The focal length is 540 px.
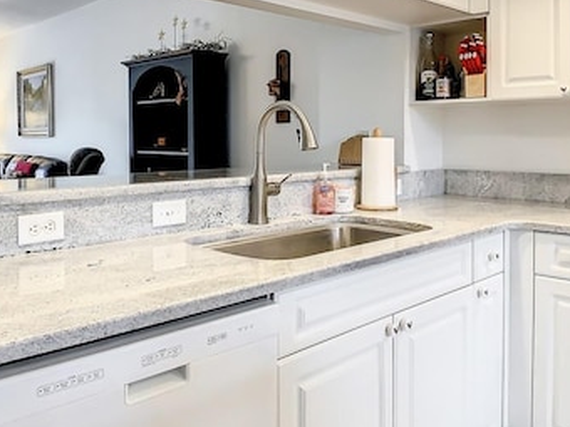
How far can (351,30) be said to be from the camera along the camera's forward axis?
282 cm

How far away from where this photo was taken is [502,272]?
212 cm

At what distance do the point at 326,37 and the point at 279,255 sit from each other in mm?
1511

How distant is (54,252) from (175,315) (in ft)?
1.99

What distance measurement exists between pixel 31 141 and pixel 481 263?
426 cm

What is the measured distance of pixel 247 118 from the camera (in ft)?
11.4

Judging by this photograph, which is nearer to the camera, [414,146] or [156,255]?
[156,255]

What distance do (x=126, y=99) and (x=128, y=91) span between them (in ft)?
0.32

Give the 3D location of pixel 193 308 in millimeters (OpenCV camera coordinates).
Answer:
(-182, 186, 1088)

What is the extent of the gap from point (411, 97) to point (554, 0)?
29.0 inches

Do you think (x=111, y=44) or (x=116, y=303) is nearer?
(x=116, y=303)

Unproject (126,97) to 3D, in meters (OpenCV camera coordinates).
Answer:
(-1.27, -0.93, 4.22)

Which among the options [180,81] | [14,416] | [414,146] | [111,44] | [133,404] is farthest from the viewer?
[111,44]

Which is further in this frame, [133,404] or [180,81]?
[180,81]

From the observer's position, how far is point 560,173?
102 inches

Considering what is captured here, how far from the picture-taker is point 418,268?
1.69 m

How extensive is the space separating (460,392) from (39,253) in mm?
1436

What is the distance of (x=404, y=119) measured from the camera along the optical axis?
8.75 feet

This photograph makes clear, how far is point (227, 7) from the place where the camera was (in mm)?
3434

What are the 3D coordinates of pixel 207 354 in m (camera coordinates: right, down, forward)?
(-0.16, 0.28, 1.12)

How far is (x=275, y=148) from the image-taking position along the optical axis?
331 centimetres

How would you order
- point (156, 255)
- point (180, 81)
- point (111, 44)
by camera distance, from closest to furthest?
point (156, 255)
point (180, 81)
point (111, 44)

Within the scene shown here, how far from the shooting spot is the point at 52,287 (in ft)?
3.78
